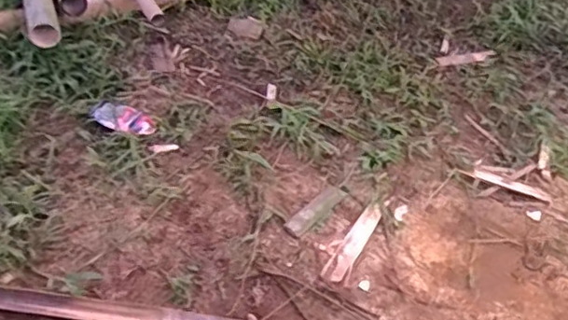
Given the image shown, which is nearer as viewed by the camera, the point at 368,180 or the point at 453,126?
the point at 368,180

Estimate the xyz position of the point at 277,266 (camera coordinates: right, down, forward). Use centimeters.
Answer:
(-1.0, 17.3, 99.4)

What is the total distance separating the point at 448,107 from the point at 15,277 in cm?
94.2

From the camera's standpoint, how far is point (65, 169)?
113.8 centimetres

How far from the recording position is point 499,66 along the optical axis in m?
1.514

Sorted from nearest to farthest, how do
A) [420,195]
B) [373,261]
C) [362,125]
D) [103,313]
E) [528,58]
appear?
[103,313], [373,261], [420,195], [362,125], [528,58]

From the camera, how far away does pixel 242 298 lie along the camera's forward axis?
94.3 centimetres

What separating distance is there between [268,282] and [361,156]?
0.367 meters

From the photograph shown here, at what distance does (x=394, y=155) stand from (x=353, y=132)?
0.102 m

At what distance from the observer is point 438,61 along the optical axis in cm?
151.3

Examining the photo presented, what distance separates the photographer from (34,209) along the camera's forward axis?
40.93 inches

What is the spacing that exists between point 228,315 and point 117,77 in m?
0.661

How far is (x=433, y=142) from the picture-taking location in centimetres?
126.9

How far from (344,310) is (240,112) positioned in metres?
0.521

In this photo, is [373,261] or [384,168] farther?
[384,168]

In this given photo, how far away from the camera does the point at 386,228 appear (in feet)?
3.555

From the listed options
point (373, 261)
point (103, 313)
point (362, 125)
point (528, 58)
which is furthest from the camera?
point (528, 58)

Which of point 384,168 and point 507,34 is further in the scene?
point 507,34

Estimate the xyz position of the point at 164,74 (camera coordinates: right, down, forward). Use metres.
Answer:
(-0.273, -0.198, 1.401)

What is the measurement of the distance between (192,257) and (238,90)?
1.623ft

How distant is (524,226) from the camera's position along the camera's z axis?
3.681 feet

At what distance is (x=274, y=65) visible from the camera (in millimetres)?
1470

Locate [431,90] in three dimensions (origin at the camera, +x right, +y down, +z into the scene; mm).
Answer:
(349, -163, 1409)
